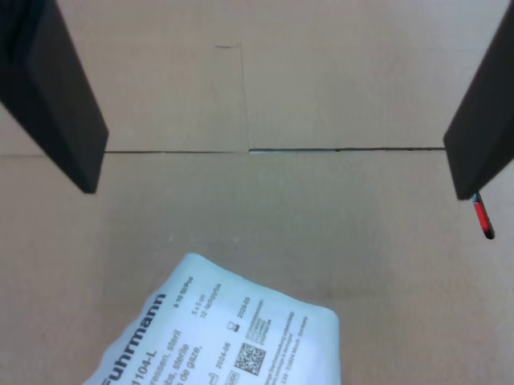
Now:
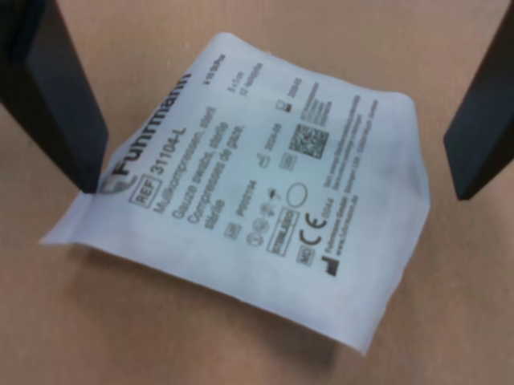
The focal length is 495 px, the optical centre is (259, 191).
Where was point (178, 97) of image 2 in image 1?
[154, 318]
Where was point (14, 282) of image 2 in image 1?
out of view
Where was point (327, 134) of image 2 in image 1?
[264, 352]
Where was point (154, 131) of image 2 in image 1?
[133, 351]
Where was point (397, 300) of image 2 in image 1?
out of view
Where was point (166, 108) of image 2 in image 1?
[144, 329]
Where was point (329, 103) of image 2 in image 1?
[269, 321]
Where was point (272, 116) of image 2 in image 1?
[224, 336]
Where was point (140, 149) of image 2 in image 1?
[122, 369]
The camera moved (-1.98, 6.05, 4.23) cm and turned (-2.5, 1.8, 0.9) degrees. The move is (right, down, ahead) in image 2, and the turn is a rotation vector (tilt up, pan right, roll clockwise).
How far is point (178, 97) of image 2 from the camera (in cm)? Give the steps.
In image 1: (154, 318)
Lens distortion: small
With the camera's turn undone = (154, 318) rotated by (2.5, -1.8, -0.9) degrees = (141, 298)
Disparity in y = 298 - 97 = 201 px
Pixels from centre = 298 - 191 = 107 px
Depth = (focal length * move down - pixels from centre * move ahead) / disparity = (495 * 6.05 - 107 * 4.23) / 201 = (2994.75 - 452.61) / 201 = 2542.14 / 201 = 12.6 cm
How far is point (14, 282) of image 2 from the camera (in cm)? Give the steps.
In image 1: out of view, so can't triangulate
Depth by eye ~ 12.2 cm
